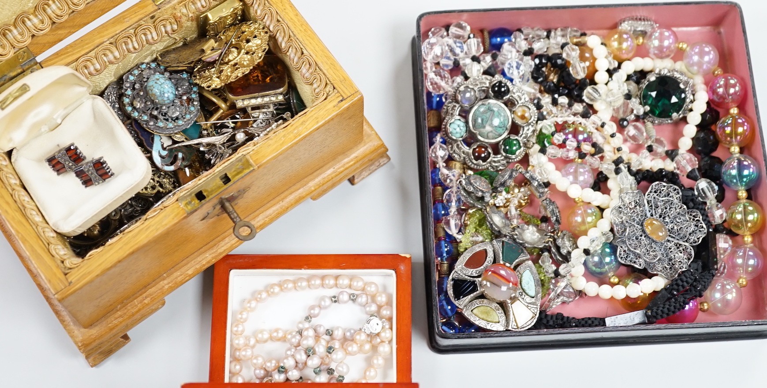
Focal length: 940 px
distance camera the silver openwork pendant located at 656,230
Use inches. approx. 25 in
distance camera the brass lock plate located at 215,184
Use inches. approx. 22 in
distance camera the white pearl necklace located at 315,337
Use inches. approx. 25 in
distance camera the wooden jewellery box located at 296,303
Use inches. approx. 26 in
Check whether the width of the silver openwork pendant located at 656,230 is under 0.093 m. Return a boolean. true
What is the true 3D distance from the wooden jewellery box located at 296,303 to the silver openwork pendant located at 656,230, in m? approx. 0.25 m
